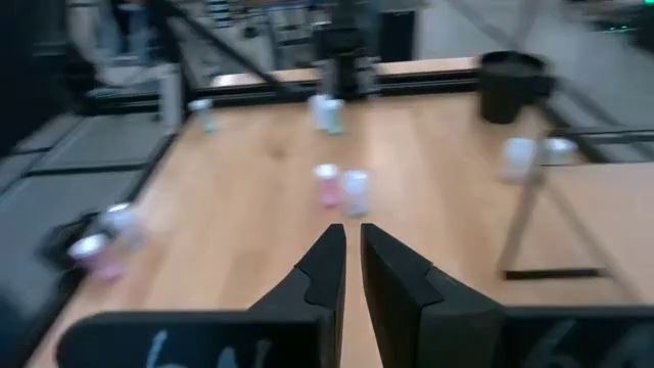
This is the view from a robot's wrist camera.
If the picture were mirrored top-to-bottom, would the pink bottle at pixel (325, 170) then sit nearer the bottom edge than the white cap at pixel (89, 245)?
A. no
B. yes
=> B
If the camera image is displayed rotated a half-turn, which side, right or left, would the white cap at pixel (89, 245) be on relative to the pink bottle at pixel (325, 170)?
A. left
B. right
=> B
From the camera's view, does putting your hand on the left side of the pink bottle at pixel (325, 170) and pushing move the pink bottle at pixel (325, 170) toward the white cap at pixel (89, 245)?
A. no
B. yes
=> A
